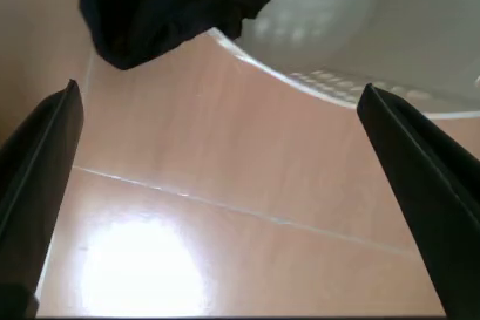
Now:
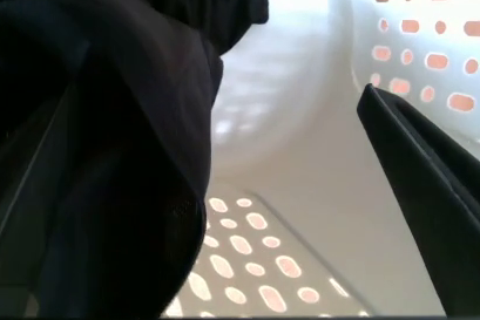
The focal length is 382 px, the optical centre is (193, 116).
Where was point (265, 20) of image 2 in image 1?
out of view
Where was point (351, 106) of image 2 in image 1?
out of view
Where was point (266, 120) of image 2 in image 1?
[332, 23]
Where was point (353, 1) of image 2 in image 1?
out of view
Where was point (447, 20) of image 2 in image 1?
out of view
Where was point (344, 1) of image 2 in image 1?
out of view
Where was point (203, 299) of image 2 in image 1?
[281, 78]
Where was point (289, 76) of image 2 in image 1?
out of view
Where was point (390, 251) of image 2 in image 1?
[418, 53]
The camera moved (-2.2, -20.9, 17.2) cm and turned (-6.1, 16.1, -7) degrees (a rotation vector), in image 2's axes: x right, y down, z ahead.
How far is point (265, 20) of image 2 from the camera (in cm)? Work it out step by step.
Match in image 1: out of view, so can't triangulate
Depth: about 44.3 cm
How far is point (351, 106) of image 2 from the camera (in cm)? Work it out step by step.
Match in image 1: out of view, so can't triangulate
Depth: about 44.1 cm
